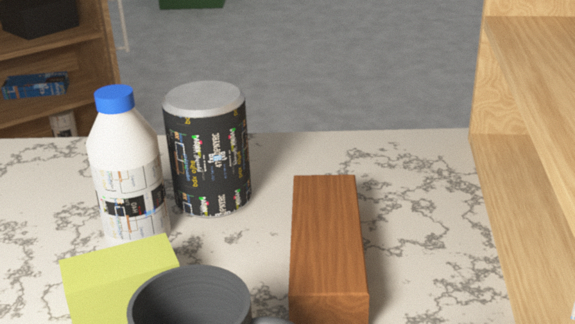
### What's the z-distance of the block located at (112, 278) from the camera?
around 467 millimetres

### What depth would a depth sensor at the camera report for the bottle located at (126, 169)?
around 519 millimetres

### Let me know the depth of the can located at (208, 148).
around 563 millimetres

